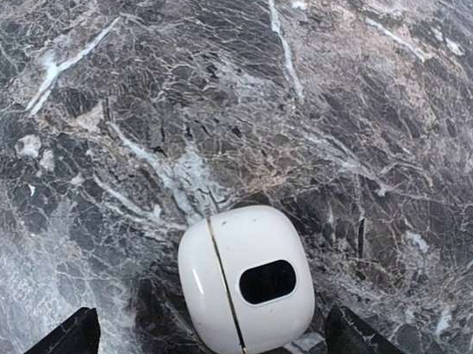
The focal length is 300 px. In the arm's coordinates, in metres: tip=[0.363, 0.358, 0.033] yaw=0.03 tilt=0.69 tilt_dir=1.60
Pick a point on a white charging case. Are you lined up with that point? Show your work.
White charging case: pixel (243, 268)
Where the gripper would land, going straight down: (212, 327)
Error right in the image ≈ 0.011 m
Error up in the image ≈ 0.021 m
Image right, in the arm's axes = (cos(yaw), sin(yaw)) = (cos(0.03), sin(0.03)) = (1.000, 0.030)
Image up, in the arm's axes = (-sin(yaw), cos(yaw)) = (-0.030, 1.000)
Move = error right × image right + error up × image up = 0.011 × (1.000, 0.030) + 0.021 × (-0.030, 1.000) = (0.010, 0.021) m
New position = tip + move = (0.363, 0.358) + (0.010, 0.021) = (0.373, 0.379) m
Distance to move = √(0.010² + 0.021²) = 0.023 m
Lined up (within 0.02 m)? 0.023 ≥ 0.02, so no
